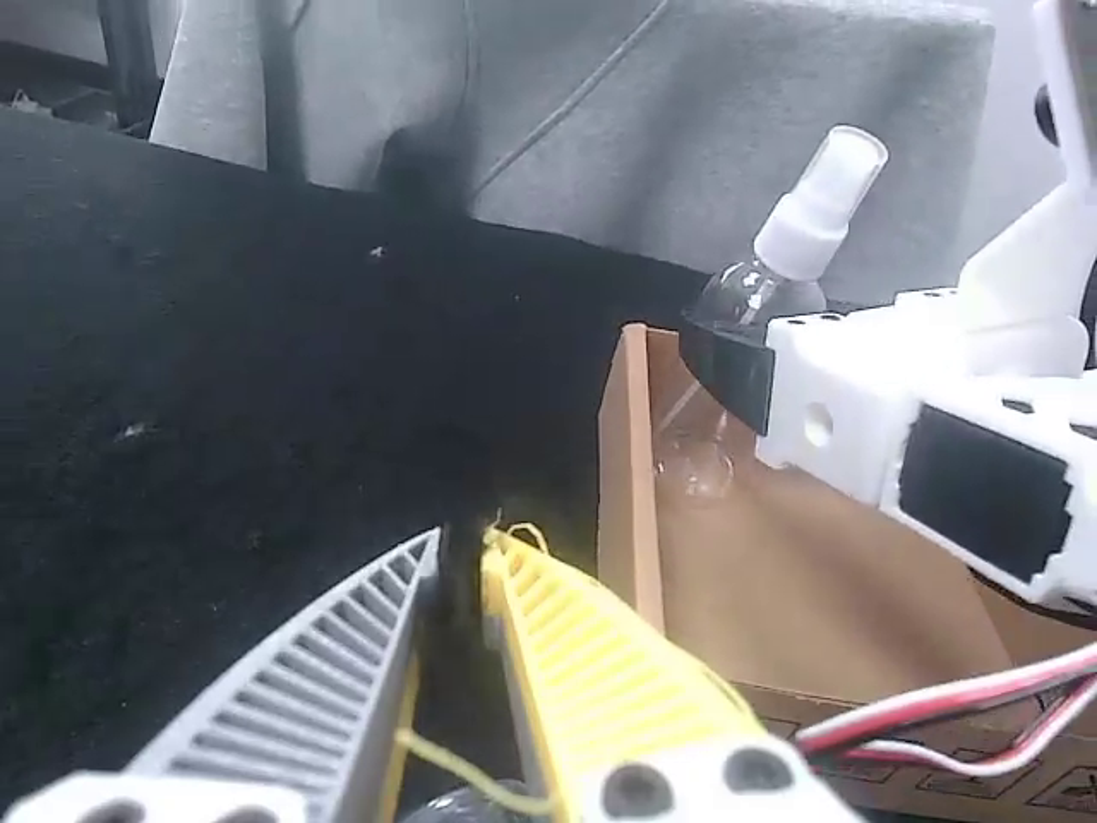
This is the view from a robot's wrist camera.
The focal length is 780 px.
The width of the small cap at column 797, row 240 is 20 mm.
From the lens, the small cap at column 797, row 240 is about 249 mm away.
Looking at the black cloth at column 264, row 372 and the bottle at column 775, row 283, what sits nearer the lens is the bottle.
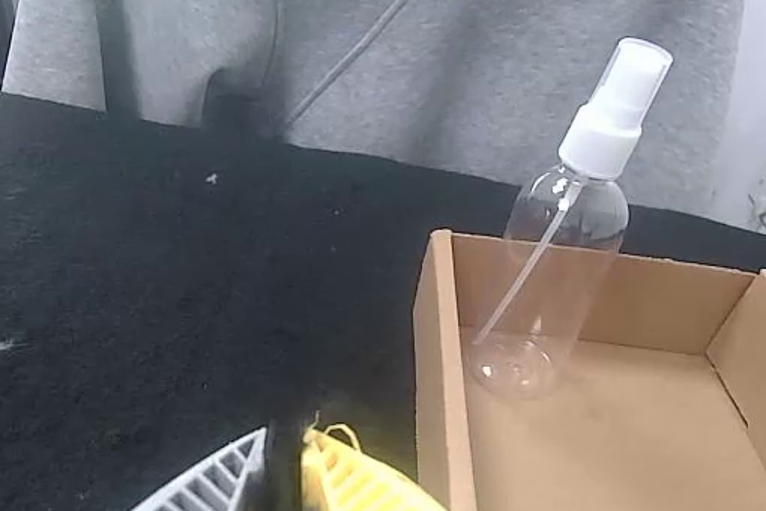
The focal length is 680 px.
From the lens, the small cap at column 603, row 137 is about 237 mm away.
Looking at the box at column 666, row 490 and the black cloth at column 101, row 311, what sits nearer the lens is the box.
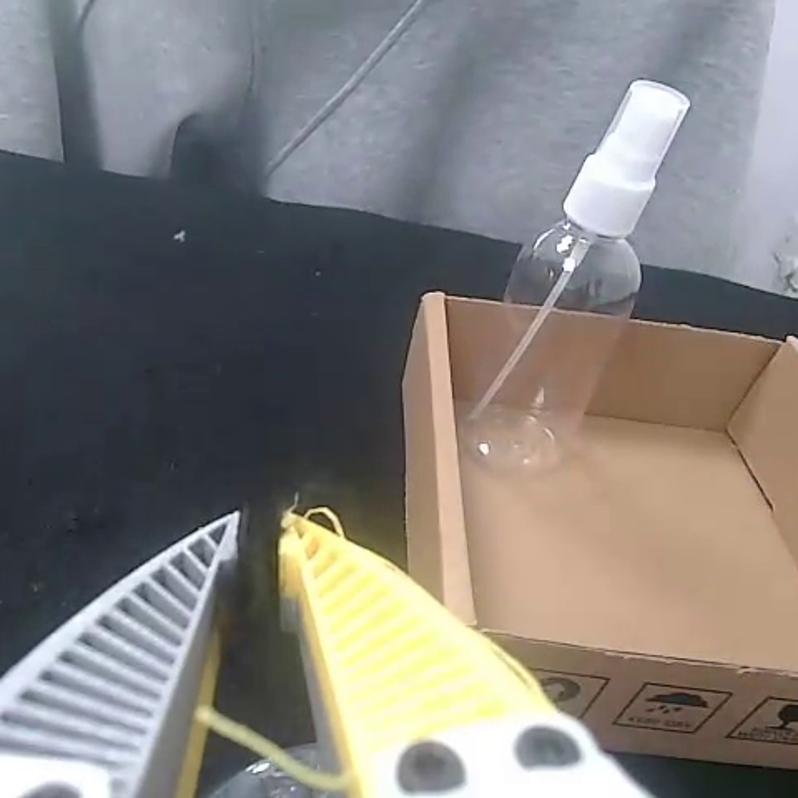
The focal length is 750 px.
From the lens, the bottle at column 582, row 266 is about 253 mm away.
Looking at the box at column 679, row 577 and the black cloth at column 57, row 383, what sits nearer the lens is the box.
